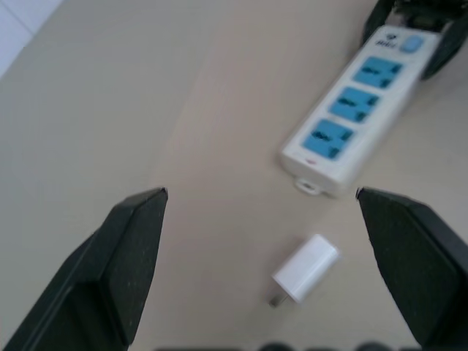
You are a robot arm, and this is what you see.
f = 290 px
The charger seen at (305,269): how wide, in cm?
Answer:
2.4 cm.
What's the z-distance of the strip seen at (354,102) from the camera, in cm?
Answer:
25.3 cm.
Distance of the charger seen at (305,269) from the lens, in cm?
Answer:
19.3 cm.
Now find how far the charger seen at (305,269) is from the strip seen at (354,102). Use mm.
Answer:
152 mm.
